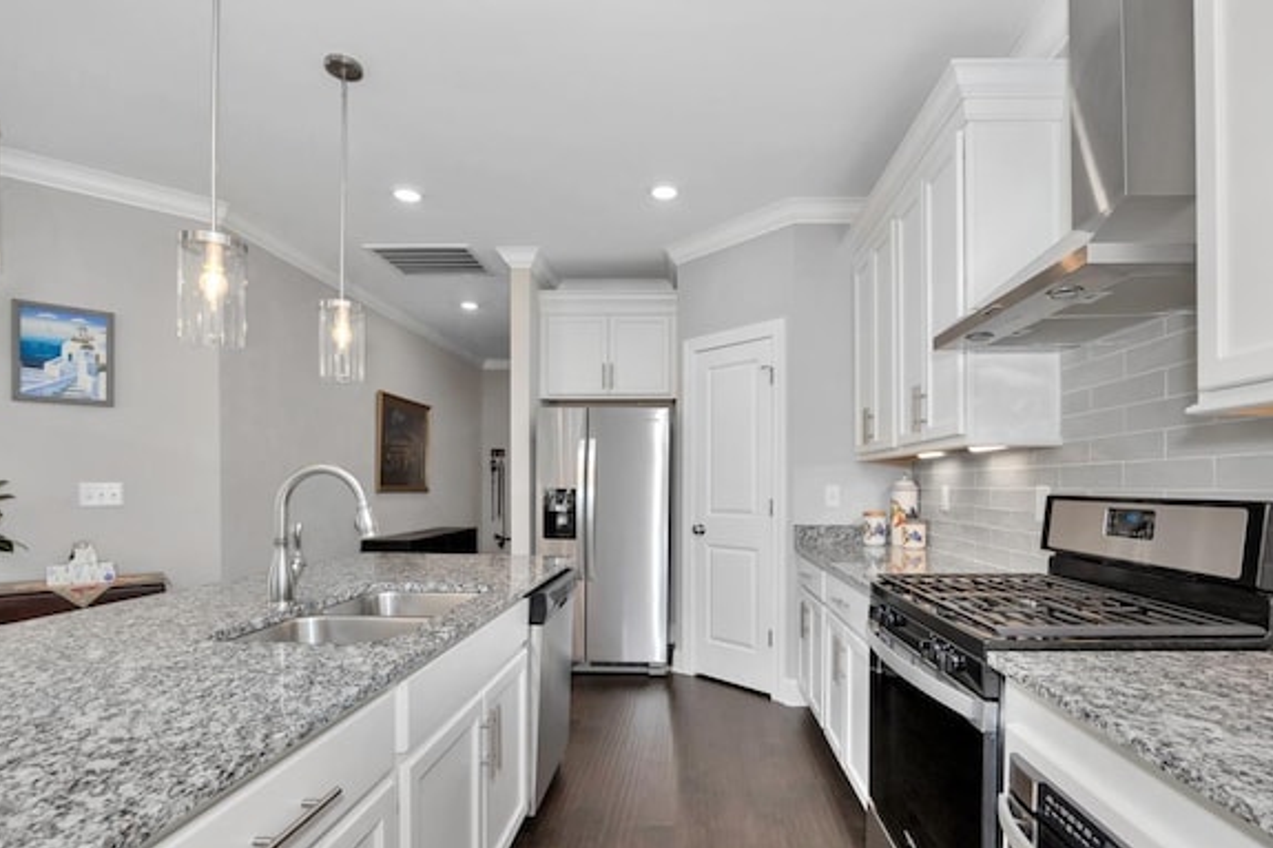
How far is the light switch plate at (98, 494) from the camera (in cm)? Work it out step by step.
Edge pixels: (77, 495), (124, 495)
True size: about 22.7 cm
Size in pixels = 124 - 77 = 47 px
Focal length: about 640 px
Depth = focal length * true size / size in pixels = 640 * 22.7 / 47 = 309.1 cm
